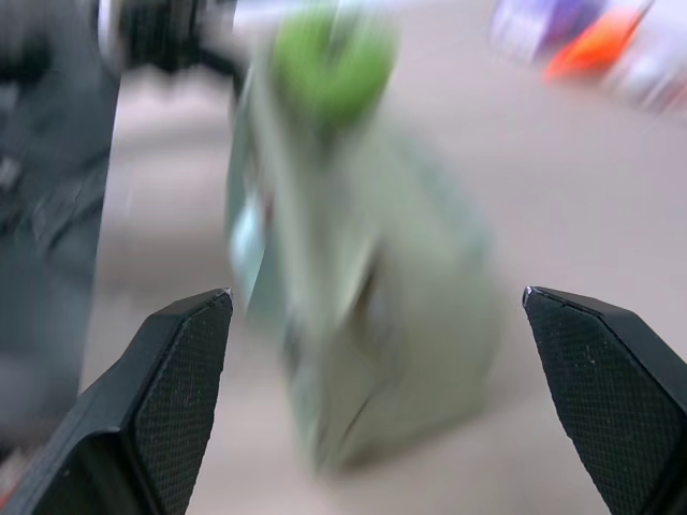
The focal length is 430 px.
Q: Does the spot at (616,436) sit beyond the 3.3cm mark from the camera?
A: Yes.
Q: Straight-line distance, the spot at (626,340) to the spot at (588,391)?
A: 1.4cm.
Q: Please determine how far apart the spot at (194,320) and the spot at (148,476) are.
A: 2.6cm.
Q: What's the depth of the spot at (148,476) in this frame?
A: 6.1cm.
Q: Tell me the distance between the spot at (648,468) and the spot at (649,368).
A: 1.5cm.
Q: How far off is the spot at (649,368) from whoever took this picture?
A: 6.4cm.
